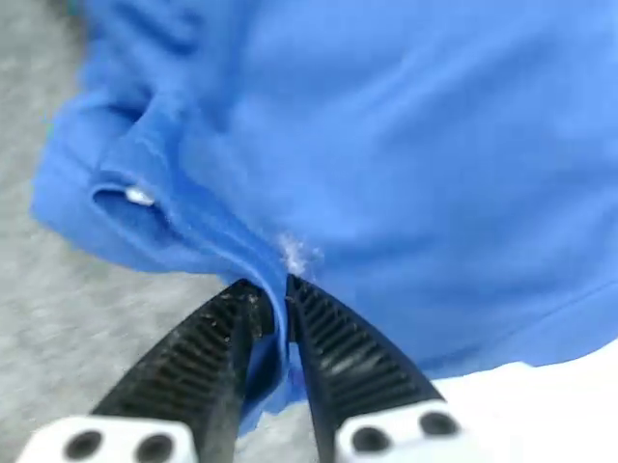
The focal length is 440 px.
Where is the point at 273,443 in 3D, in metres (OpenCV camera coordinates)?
(-0.014, 0.100, 0.202)

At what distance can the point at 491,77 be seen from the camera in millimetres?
135

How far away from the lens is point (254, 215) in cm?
14.6

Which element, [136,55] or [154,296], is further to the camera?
[154,296]

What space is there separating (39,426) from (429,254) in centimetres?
17.3

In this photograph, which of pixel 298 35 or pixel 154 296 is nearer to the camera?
pixel 298 35

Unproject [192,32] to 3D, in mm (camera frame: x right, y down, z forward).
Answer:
(-31, -54, 123)

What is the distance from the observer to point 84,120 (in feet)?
0.421

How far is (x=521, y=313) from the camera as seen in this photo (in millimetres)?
159

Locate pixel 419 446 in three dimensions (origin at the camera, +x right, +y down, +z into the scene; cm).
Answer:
(1.9, 3.6, 7.3)

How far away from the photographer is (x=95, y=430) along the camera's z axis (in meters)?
0.074

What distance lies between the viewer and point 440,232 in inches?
5.99

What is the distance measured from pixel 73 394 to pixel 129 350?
0.031 meters

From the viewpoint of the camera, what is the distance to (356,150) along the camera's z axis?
0.462ft

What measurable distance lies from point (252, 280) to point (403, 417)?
0.209 ft

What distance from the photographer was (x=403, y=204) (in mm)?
148

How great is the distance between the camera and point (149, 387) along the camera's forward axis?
0.087 metres

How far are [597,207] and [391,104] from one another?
78 millimetres

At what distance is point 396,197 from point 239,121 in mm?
57

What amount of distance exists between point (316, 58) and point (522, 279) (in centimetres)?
10.4
